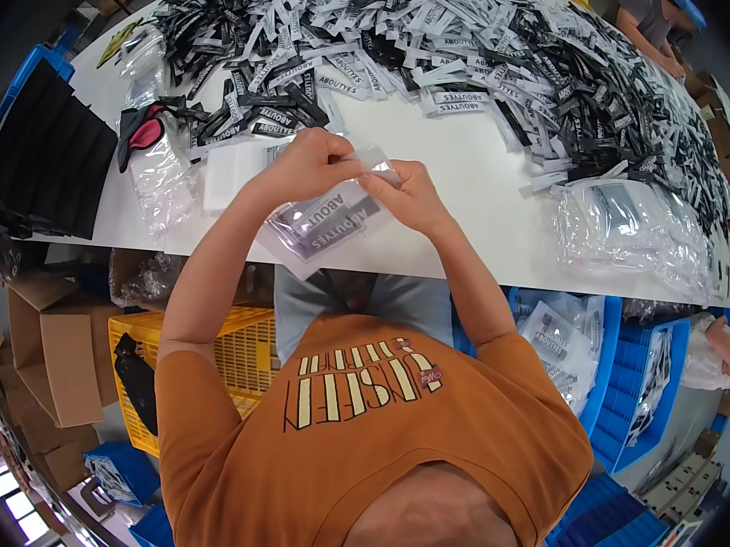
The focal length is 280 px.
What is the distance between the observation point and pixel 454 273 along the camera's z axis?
0.340 m

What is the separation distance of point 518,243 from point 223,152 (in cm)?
56.4

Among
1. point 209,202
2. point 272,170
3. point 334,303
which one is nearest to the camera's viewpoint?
point 272,170

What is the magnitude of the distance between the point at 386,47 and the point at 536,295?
0.668 m

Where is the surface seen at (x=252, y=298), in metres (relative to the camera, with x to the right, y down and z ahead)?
(-0.483, 0.108, 1.136)

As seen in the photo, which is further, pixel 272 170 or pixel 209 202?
pixel 209 202

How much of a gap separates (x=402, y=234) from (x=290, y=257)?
0.175 metres

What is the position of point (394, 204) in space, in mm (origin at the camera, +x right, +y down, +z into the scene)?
(32, -75, 296)

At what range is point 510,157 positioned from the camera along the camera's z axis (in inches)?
17.68

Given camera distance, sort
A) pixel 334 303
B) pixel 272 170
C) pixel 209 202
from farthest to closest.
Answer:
pixel 334 303 → pixel 209 202 → pixel 272 170

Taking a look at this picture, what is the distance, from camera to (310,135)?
0.249m

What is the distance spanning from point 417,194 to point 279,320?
46.5cm

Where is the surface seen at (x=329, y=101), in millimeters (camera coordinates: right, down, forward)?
(-66, -325, 456)

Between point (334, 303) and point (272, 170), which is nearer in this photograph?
point (272, 170)

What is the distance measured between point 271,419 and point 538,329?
594 millimetres

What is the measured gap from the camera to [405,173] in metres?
0.290

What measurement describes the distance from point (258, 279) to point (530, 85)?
1144 millimetres

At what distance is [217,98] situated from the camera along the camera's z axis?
46.1 centimetres

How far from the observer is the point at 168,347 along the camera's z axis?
0.750 ft

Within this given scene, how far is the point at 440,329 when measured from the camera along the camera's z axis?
577 millimetres

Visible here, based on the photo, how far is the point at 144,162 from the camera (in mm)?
389

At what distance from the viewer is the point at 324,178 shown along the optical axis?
0.260 meters
